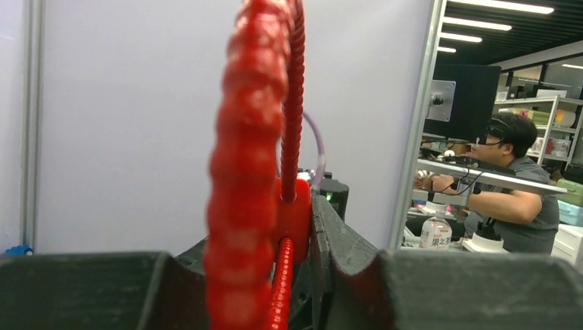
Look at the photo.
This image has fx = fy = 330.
<question>i need the depth for the spot at (65, 115)
(in feet)</question>
<answer>2.9</answer>
<question>For this image, determine the depth of the spot at (441, 143). (in feet)</question>
<answer>3.3</answer>
<question>How far into the scene is the spot at (529, 243), counting from the camera in feet?</question>
<answer>4.5</answer>
<question>is the spot at (489, 39) more distant from the lens than the spot at (165, 186)
Answer yes or no.</question>
<answer>yes</answer>
<question>Give me the range from the camera to the spot at (569, 181). (in feet)</question>
<answer>12.3</answer>
<question>What is the Euclidean distance between the spot at (529, 243) and the spot at (65, 115) in feet?</question>
<answer>5.8</answer>
